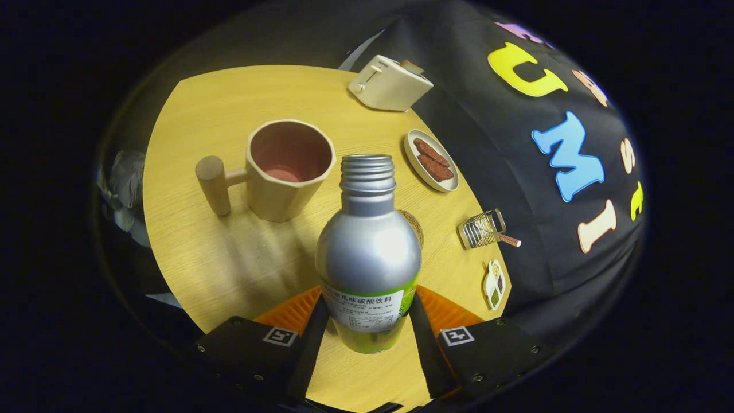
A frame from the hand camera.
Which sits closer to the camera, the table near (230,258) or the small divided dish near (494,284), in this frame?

the table

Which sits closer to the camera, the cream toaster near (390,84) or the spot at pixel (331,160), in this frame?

the spot at pixel (331,160)

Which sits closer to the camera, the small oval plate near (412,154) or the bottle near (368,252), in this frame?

the bottle

